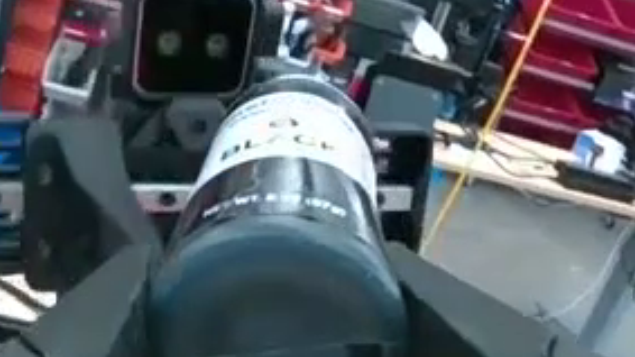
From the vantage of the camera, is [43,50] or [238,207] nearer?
[238,207]

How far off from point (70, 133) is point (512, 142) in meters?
2.726

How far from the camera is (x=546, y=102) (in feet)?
16.577

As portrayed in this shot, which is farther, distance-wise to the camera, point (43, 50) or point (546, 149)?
point (546, 149)

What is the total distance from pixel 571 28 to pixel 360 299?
5159 millimetres

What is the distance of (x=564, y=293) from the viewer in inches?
142.23

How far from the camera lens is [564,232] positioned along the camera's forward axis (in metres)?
4.577

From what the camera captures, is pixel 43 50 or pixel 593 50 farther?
pixel 593 50

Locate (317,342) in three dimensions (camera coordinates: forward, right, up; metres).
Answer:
(0.092, 0.000, -0.020)

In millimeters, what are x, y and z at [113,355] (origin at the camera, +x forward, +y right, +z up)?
(71, -21, -18)

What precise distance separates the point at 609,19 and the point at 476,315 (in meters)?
5.353

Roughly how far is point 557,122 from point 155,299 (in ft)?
16.673

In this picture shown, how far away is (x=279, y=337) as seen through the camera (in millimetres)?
92

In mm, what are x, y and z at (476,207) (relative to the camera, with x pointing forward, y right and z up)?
(4493, 903, -167)

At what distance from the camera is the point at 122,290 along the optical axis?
0.086m

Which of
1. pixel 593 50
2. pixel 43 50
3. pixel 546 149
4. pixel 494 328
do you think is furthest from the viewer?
pixel 593 50

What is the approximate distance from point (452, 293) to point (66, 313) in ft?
0.150

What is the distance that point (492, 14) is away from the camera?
4.817 meters

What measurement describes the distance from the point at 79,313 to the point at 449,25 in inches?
195.56

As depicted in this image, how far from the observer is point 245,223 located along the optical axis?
0.300ft

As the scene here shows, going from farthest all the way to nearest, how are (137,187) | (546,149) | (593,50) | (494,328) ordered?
1. (593,50)
2. (546,149)
3. (137,187)
4. (494,328)

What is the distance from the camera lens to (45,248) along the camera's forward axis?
233 millimetres

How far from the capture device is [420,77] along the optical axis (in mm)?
2229
